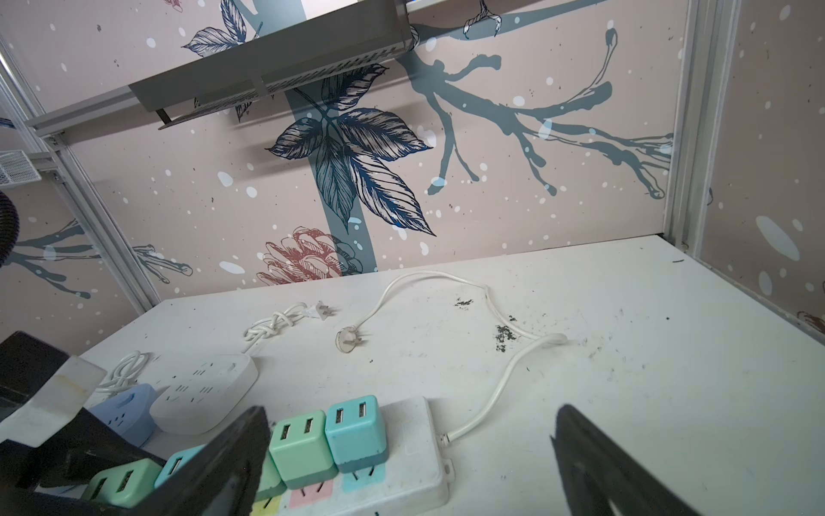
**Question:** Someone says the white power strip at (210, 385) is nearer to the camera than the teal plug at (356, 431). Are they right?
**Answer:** No

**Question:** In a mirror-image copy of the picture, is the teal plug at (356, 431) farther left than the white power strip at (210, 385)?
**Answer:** Yes

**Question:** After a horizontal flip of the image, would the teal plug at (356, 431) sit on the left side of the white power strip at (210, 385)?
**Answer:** Yes

